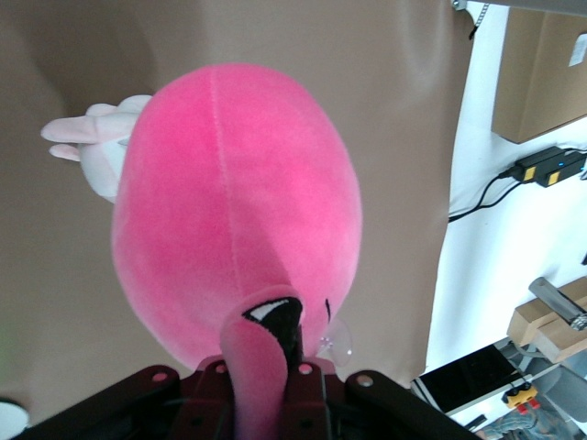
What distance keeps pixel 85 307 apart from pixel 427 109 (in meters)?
0.67

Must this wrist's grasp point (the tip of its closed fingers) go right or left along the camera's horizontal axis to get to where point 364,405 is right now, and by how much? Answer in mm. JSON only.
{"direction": "right", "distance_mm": 30}

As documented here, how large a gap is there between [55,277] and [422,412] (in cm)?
61.2

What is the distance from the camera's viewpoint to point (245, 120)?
162 millimetres

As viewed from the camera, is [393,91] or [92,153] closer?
[92,153]

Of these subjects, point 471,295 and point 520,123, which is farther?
point 471,295

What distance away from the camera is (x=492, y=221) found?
2.866ft

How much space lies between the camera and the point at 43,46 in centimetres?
37.7

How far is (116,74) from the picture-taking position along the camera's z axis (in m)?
0.42

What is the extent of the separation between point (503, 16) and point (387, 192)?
0.33 meters

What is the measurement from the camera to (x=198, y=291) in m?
0.14

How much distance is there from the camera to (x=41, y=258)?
0.52m

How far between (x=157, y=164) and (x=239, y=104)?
0.05 metres

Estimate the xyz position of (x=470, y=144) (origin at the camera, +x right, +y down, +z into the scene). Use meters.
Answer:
(0.341, -0.155, 0.690)

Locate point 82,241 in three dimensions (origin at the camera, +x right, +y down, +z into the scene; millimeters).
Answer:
(-321, 26, 528)

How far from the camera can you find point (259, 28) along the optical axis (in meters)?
0.43

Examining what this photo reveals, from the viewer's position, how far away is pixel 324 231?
0.16 metres

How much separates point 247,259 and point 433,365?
1.28 meters

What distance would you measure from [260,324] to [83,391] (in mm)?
795

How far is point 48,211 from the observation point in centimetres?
48.7

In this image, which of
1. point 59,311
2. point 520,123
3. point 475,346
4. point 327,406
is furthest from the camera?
point 475,346

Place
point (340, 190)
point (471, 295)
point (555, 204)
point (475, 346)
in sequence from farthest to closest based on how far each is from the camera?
1. point (475, 346)
2. point (471, 295)
3. point (555, 204)
4. point (340, 190)

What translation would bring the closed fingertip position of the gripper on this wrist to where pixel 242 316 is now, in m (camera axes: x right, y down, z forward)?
(-0.009, -0.029, -0.039)

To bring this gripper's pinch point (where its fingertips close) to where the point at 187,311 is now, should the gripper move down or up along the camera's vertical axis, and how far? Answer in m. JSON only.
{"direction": "up", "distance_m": 0.026}

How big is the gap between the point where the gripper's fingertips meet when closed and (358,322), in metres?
0.77

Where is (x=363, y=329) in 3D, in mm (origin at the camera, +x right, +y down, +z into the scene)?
(175, 274, 922)

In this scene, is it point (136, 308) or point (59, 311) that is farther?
point (59, 311)
